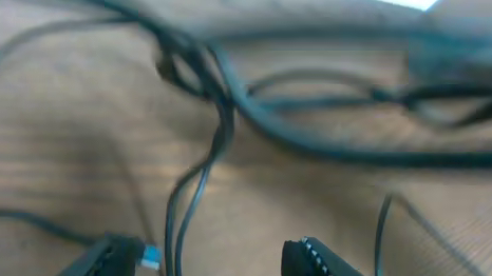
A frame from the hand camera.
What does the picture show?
It shows a close-up of tangled dark cables over a brown, wood-like surface.

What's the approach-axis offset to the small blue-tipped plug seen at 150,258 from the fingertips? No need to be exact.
Approx. 11 cm.

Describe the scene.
Several dark cables cross and tangle above a brown, wood-like surface, and many of them are out of focus. Near the bottom left is a small light blue tip, next to one of two dark shapes at the bottom edge that look like gripper fingers. A blurry dark teal object sits at the top right.

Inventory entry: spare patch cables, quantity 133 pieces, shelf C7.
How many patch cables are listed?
The entry lists 133 pieces.

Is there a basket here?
No, there isn't.

